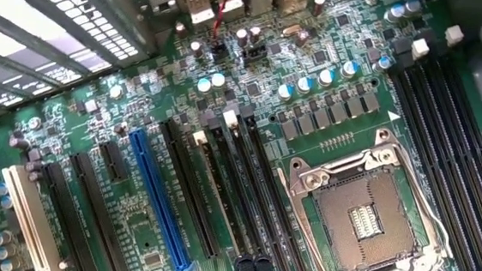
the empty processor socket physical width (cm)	4.8
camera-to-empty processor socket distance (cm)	20.7
